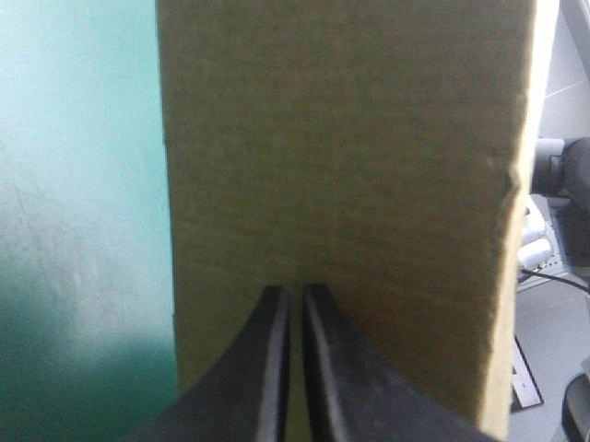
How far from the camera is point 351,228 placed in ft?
0.374

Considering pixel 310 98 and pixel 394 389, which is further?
pixel 310 98

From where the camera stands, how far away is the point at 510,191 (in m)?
0.096

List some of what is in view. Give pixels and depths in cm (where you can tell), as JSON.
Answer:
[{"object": "box", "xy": [342, 166], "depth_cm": 11.3}, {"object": "teal-green cover", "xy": [75, 184]}]

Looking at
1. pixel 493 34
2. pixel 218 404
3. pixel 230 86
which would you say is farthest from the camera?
pixel 230 86

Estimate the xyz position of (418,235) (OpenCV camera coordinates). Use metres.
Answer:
(0.029, 0.009, 0.106)

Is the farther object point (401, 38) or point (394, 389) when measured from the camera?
point (401, 38)

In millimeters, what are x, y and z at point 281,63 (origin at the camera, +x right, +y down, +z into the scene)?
(-3, -35, 118)

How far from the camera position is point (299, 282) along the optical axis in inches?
4.85

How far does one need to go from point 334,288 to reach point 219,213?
0.135ft

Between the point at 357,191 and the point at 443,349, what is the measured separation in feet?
0.139

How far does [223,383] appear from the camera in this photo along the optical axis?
0.241 feet

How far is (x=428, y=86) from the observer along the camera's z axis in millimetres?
101

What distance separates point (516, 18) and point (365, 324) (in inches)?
3.01

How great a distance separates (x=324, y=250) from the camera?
11.9cm

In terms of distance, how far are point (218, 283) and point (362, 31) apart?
0.270 ft

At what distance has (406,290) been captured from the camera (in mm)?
110

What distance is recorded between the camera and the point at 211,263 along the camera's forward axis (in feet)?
0.457
